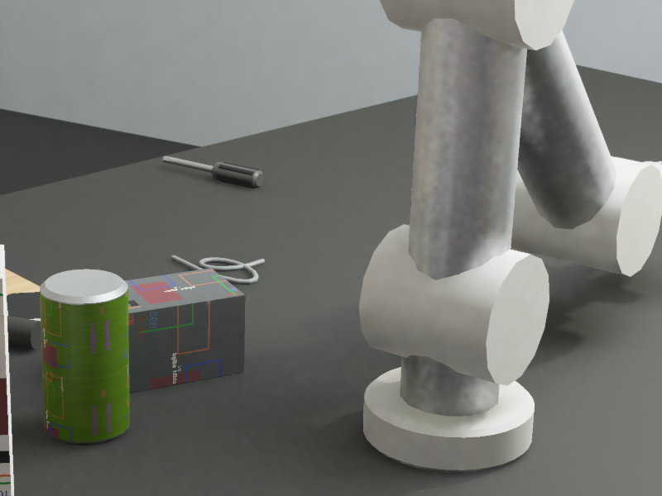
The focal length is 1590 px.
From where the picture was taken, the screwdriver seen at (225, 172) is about 185 centimetres away.
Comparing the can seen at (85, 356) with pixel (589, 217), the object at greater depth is pixel (589, 217).
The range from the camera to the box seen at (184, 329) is 131 centimetres.
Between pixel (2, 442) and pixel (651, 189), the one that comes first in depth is pixel (2, 442).
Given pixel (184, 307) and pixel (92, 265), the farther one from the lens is pixel (92, 265).
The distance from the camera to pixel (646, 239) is 142 centimetres.
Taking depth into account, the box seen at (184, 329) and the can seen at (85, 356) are 14 centimetres apart.
